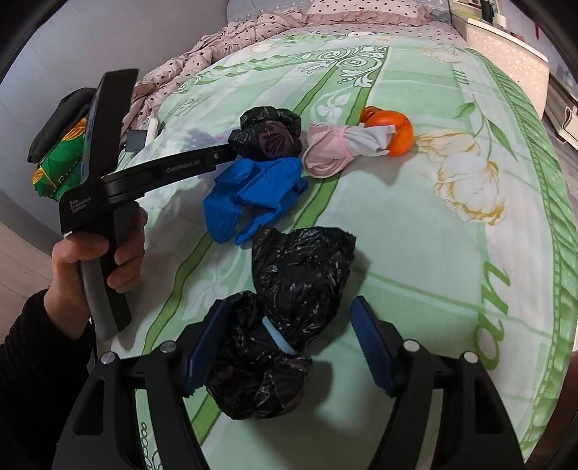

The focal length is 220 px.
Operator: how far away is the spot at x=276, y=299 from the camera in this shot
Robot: 10.7cm
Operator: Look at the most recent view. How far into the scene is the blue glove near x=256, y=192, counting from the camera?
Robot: 16.6cm
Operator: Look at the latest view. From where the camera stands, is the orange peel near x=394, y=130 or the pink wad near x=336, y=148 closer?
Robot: the orange peel
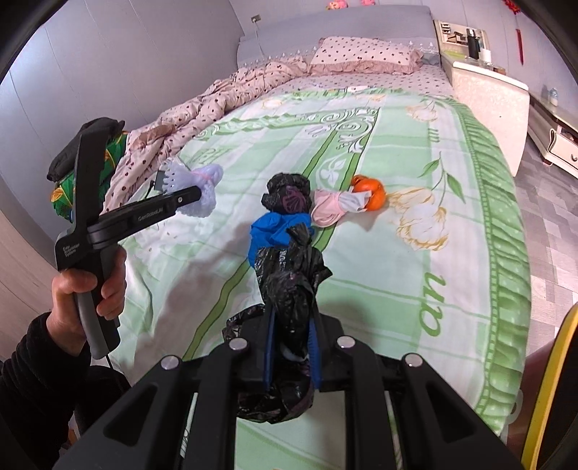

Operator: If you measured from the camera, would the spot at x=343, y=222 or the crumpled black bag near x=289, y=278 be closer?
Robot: the crumpled black bag near x=289, y=278
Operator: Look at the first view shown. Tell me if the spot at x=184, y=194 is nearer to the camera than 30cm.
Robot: yes
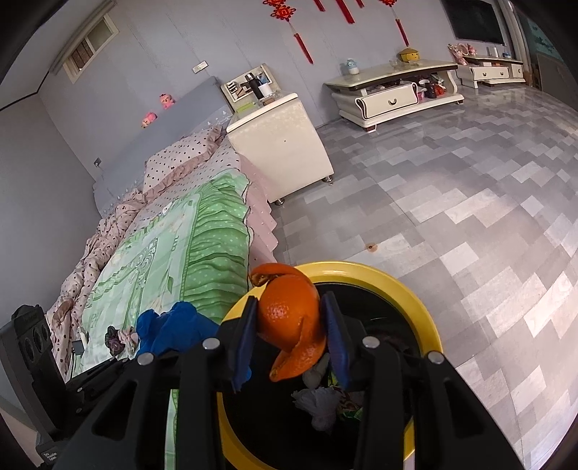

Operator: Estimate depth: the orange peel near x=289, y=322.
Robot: 10.2cm
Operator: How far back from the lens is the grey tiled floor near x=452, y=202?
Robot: 85.1cm
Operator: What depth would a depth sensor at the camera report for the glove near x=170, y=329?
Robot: 14.1cm
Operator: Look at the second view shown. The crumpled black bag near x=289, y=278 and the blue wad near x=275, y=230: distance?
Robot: 16.7cm
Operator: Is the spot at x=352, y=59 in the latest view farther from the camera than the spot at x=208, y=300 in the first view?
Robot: yes
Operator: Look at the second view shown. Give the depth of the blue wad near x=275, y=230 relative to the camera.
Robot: 27.8cm
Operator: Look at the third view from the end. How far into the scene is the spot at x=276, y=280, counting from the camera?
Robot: 11.3cm
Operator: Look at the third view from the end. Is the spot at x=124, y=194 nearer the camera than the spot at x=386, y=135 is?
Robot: yes
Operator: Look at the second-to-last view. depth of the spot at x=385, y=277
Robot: 21.4cm
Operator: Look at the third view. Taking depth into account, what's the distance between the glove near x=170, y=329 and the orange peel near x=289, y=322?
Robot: 10.4cm
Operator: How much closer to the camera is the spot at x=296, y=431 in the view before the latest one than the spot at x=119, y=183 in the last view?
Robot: 175.6cm
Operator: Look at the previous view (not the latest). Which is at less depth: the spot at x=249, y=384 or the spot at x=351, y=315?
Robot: the spot at x=249, y=384
